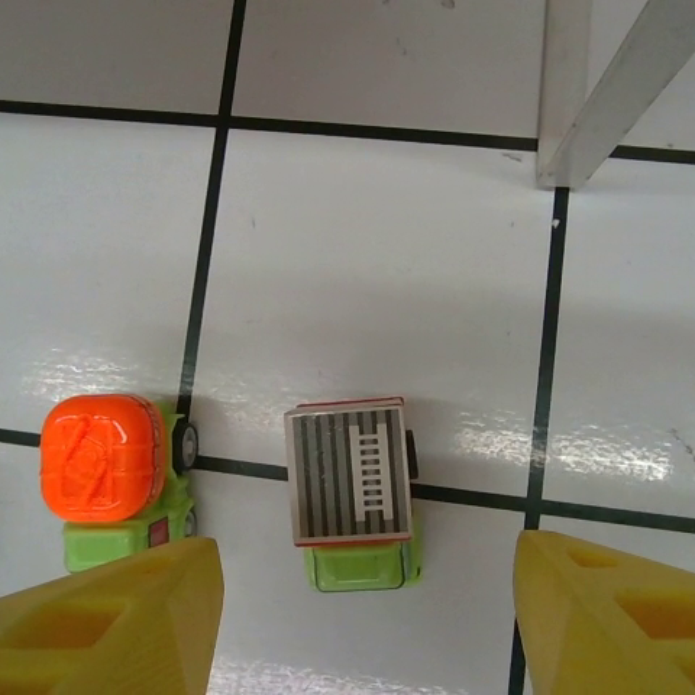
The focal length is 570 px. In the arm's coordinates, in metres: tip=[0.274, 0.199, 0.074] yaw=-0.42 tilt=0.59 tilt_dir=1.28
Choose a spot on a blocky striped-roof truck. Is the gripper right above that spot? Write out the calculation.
Blocky striped-roof truck: at (351, 497)
Spot straight below the gripper: (376, 532)
Gap right in the picture ≈ -0.005 m
Gap up in the picture ≈ 0.007 m
Picture right, in the arm's axes = (cos(yaw), sin(yaw)) = (cos(-0.42), sin(-0.42)) = (0.913, -0.408)
Picture up, in the arm's axes = (-sin(yaw), cos(yaw)) = (0.408, 0.913)
Move = gap right * picture right + gap up * picture up = -0.005 * (0.913, -0.408) + 0.007 * (0.408, 0.913) = (-0.002, 0.008) m
Target = tip + move = (0.274, 0.199) + (-0.002, 0.008) = (0.272, 0.207) m
Length of the move = sqrt((-0.002)^2 + 0.008^2) = 0.008 m
Lined up (within 0.02 m)? 0.008 < 0.02, so yes
